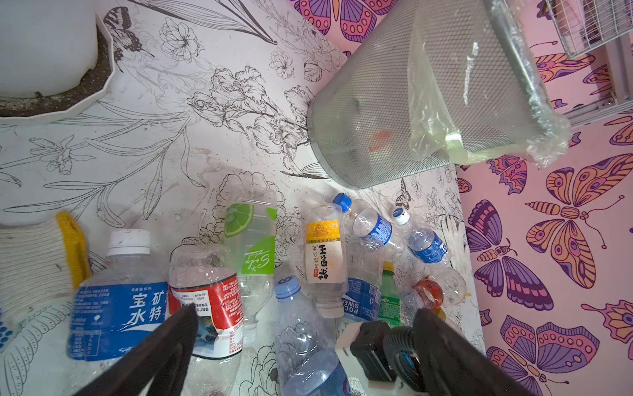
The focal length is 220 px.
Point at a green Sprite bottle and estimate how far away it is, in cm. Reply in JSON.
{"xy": [390, 296], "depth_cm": 36.8}
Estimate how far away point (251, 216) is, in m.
0.26
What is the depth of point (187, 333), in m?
0.09
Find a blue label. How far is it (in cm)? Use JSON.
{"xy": [361, 300], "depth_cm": 32.1}
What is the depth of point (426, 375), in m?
0.09
